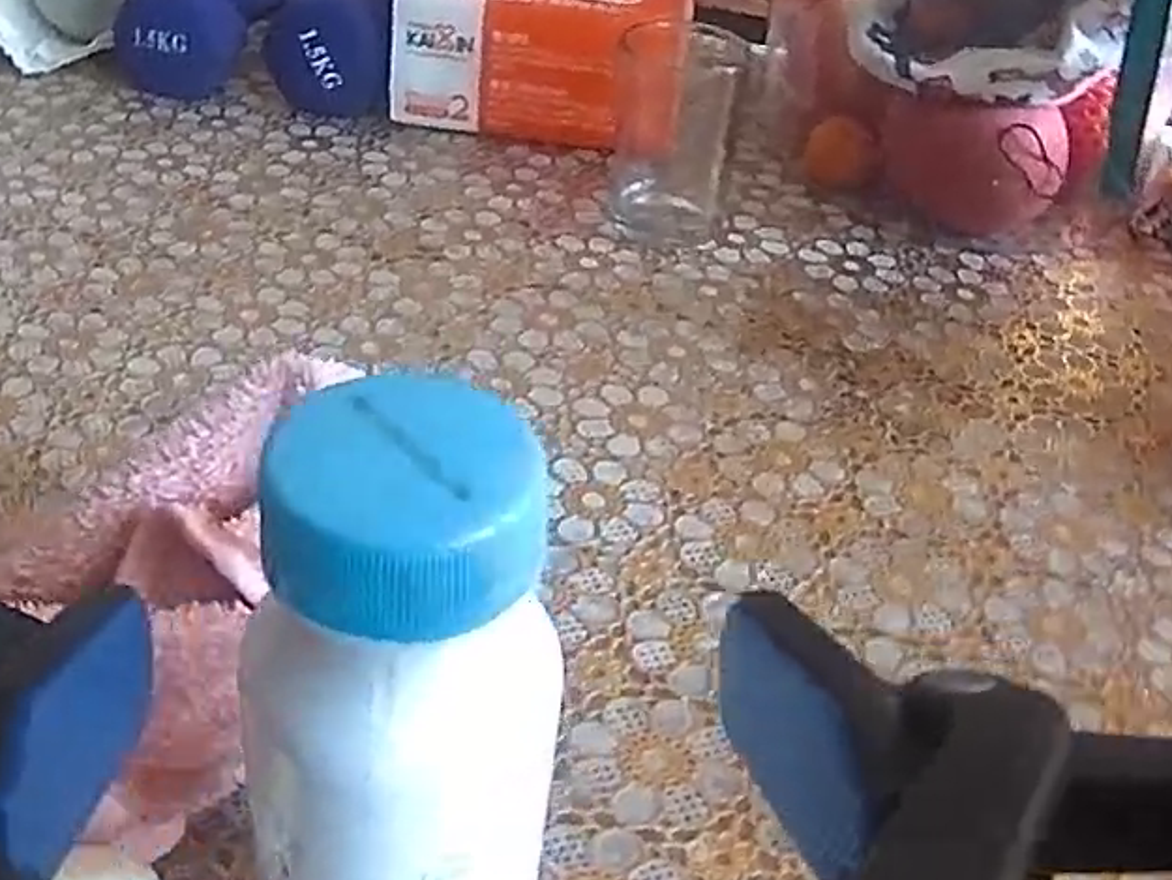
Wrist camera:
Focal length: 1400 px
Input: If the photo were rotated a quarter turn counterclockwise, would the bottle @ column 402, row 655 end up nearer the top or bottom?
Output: bottom
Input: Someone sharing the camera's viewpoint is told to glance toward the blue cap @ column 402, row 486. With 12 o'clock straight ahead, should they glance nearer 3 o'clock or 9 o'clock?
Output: 9 o'clock
